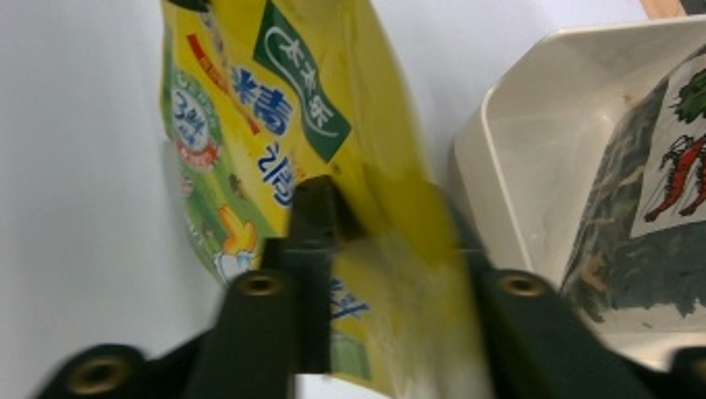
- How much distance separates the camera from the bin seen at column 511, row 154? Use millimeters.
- 289 millimeters
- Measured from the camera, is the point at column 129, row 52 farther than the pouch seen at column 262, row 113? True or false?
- True
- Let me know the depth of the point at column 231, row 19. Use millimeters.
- 87 millimeters
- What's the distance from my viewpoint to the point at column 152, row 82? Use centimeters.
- 25.0 centimeters
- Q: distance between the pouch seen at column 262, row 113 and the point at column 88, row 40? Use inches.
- 8.2 inches
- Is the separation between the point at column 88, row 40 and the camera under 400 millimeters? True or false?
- True
